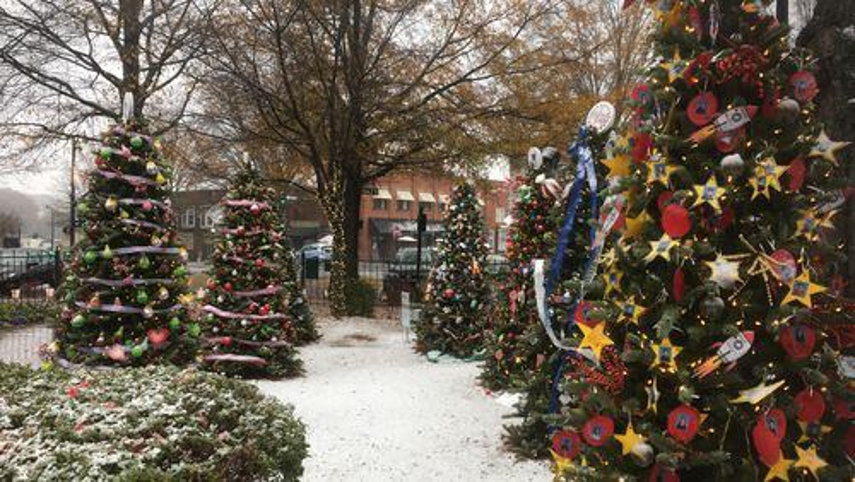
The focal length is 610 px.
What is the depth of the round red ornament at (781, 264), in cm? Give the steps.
Opposite edges: (783, 249), (783, 282)
Actual size ≈ 15.8 cm
Size in pixels = 282 - 249 = 33 px
Depth = focal length · actual size / size in pixels = 610 · 15.8 / 33 = 292.1 cm
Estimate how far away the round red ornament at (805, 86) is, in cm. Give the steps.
Opposite edges: (803, 69), (803, 102)
Actual size ≈ 16.4 cm
Size in pixels = 102 - 69 = 33 px
Depth = focal length · actual size / size in pixels = 610 · 16.4 / 33 = 303.2 cm
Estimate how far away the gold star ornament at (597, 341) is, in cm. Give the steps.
Opposite edges: (596, 323), (596, 360)
Actual size ≈ 19.9 cm
Size in pixels = 360 - 323 = 37 px
Depth = focal length · actual size / size in pixels = 610 · 19.9 / 37 = 328.1 cm
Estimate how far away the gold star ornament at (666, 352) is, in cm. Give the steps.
Opposite edges: (667, 337), (667, 371)
Actual size ≈ 16.5 cm
Size in pixels = 371 - 337 = 34 px
Depth = focal length · actual size / size in pixels = 610 · 16.5 / 34 = 296.0 cm
